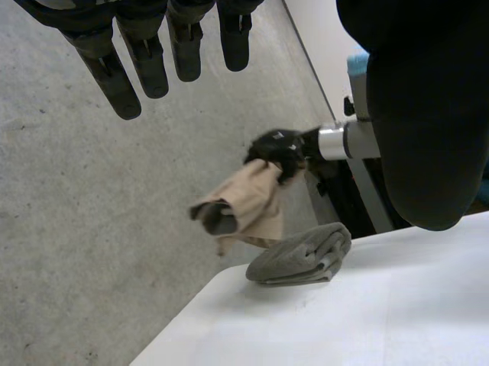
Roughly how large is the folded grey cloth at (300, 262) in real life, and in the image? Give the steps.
True span ≈ 24.0 cm
Edge pixels: (255, 281), (351, 242)
Span in the image = sqrt((351 - 255)^2 + (281 - 242)^2) = 104 px
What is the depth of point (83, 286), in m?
0.635
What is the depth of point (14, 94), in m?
0.643
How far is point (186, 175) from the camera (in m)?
0.987
